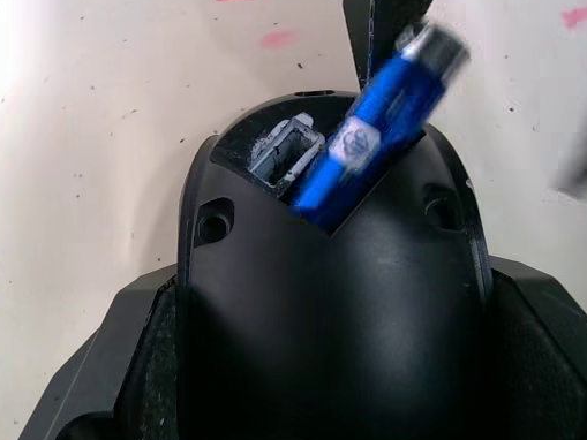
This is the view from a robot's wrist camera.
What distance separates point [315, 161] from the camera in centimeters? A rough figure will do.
The distance between the lens and point [315, 161] is 8 centimeters.
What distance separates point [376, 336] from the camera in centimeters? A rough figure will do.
The distance between the lens and point [376, 336] is 8 centimeters.
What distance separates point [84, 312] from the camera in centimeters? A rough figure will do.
The distance between the lens and point [84, 312] is 10 centimeters.
